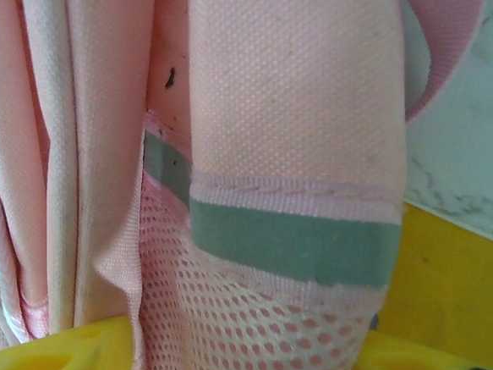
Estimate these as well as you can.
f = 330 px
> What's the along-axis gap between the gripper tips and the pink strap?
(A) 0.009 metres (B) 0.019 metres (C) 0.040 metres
C
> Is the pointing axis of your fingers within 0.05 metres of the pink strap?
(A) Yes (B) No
B
